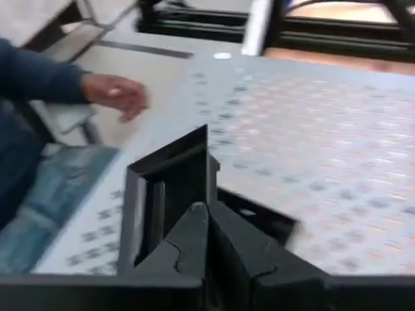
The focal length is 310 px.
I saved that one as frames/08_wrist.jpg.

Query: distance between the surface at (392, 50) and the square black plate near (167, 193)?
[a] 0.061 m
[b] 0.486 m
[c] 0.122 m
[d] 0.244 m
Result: b
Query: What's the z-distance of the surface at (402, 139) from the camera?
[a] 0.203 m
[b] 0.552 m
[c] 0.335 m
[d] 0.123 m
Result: a
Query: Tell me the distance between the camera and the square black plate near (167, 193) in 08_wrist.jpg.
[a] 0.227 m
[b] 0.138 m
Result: b
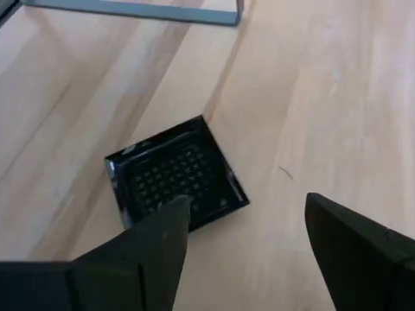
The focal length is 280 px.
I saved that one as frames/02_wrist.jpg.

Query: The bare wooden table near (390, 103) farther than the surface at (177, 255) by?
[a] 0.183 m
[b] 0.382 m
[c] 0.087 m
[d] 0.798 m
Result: c
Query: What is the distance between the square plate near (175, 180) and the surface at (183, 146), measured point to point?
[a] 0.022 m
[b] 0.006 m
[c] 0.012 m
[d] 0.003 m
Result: a
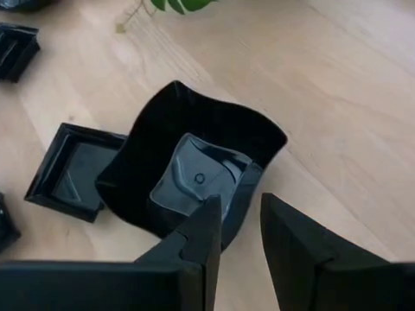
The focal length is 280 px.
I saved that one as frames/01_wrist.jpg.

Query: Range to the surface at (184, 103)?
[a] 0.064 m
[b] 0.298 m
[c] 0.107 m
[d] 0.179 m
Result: d
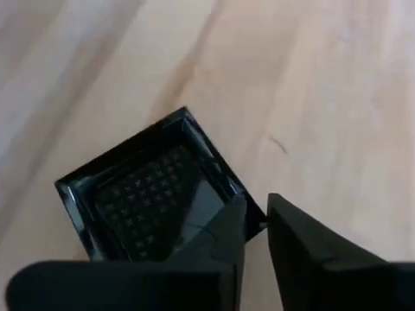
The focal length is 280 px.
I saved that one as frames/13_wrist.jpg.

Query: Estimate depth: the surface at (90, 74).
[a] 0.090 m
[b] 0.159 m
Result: b
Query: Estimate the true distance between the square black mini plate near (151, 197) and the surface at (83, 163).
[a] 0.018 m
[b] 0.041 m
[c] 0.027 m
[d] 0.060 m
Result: b
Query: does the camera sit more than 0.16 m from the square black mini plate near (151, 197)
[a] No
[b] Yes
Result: a
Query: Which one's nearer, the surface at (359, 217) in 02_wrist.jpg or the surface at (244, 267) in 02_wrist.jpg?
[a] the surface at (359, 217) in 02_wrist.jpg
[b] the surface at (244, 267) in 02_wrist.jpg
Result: a
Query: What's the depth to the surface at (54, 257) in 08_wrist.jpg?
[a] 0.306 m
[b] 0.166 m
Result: b
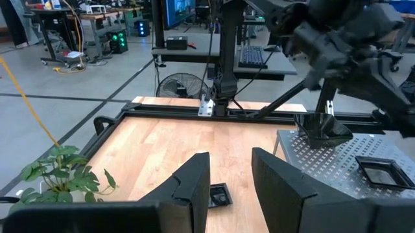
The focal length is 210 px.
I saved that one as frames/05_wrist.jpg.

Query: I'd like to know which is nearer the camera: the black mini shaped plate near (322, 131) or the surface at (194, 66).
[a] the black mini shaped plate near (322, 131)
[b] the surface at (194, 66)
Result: a
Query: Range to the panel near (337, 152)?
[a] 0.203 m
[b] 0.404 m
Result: b
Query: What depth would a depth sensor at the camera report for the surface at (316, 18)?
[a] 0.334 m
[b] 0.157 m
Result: a
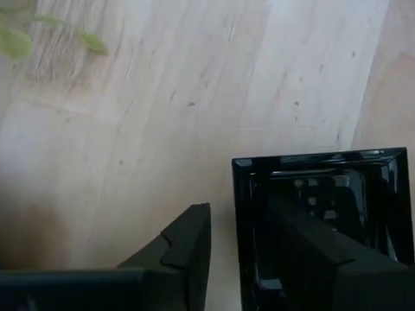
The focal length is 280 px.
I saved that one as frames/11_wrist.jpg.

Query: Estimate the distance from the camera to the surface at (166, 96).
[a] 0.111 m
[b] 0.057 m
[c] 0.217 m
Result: a
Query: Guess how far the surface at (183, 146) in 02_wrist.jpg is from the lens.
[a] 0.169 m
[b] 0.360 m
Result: a
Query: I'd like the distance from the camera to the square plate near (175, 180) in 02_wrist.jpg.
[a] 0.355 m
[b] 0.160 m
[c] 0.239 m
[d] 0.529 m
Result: b
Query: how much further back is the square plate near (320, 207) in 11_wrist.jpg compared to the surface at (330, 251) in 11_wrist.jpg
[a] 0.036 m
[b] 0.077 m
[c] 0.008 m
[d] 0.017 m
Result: a
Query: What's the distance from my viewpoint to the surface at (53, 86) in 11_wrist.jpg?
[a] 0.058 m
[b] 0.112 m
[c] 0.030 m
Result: b
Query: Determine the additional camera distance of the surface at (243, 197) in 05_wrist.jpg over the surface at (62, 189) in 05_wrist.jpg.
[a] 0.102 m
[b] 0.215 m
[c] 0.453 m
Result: a
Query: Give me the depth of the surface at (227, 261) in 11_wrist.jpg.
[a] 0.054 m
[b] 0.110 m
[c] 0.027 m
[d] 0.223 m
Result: b
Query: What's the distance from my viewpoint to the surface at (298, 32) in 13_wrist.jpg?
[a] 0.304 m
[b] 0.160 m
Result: b
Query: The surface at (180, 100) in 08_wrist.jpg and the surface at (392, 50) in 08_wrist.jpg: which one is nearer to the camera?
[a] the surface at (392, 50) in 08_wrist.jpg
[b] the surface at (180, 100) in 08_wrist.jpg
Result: b
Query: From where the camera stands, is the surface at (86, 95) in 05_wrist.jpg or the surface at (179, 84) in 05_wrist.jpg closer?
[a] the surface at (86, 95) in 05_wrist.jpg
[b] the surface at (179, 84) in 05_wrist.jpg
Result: b
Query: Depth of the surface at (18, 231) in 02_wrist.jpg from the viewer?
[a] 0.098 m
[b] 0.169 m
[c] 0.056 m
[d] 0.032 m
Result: b
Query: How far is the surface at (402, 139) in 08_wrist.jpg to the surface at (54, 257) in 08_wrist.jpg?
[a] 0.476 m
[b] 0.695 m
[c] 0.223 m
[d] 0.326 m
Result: c
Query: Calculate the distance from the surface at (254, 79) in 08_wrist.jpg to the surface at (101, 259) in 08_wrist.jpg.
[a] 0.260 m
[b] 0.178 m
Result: b
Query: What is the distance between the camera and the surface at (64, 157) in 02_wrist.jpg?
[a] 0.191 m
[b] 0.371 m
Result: a
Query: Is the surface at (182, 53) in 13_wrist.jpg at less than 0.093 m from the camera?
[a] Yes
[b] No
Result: b
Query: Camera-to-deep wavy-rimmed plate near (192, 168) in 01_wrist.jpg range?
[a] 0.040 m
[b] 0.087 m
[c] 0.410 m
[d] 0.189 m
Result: d
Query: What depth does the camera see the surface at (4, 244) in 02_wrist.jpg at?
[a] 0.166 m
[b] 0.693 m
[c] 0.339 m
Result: a
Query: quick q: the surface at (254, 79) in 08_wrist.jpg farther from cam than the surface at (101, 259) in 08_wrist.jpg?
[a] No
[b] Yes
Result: b
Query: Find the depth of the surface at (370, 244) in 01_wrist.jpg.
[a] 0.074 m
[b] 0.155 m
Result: b
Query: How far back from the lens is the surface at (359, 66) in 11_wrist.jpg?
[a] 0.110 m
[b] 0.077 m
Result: a
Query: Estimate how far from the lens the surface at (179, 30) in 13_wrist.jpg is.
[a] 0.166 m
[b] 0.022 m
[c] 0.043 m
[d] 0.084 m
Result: a
